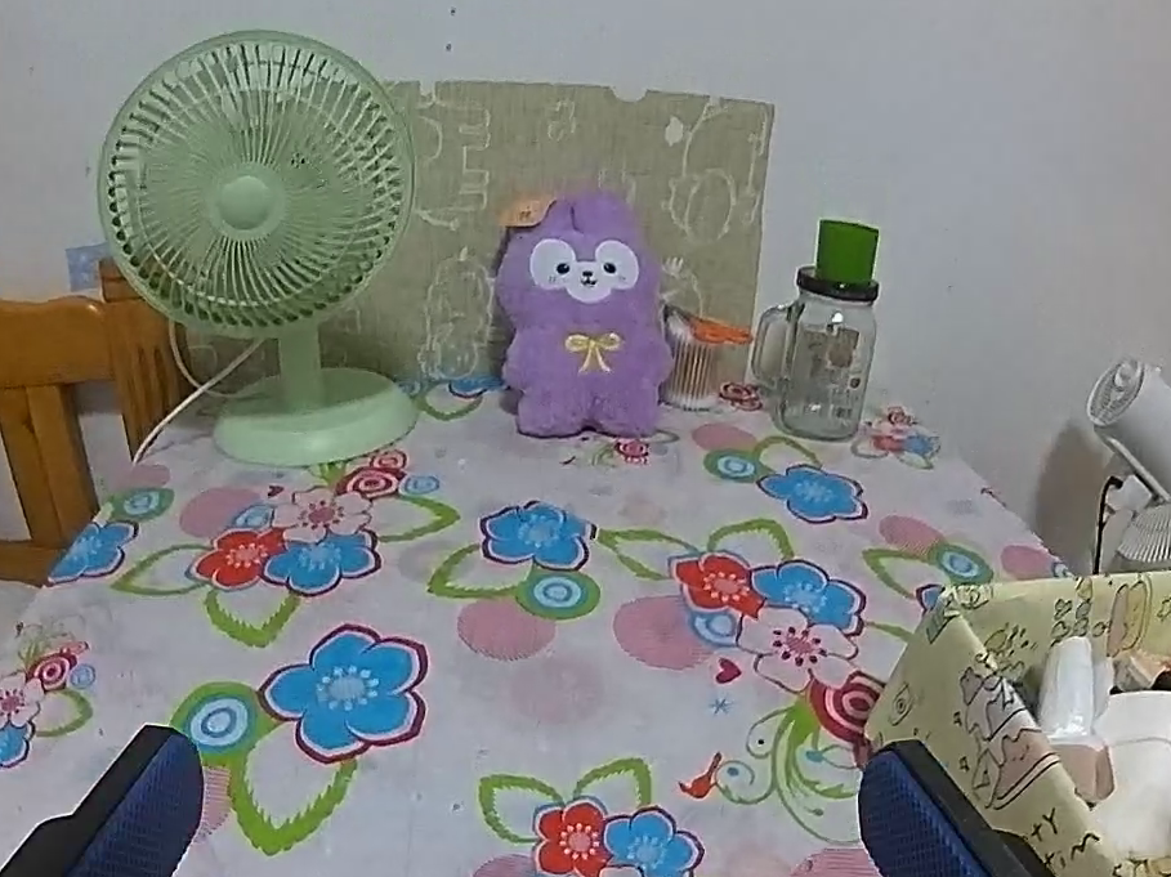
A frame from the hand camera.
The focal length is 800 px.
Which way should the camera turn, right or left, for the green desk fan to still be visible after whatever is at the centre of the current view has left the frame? left
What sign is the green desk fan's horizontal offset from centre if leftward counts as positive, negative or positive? positive
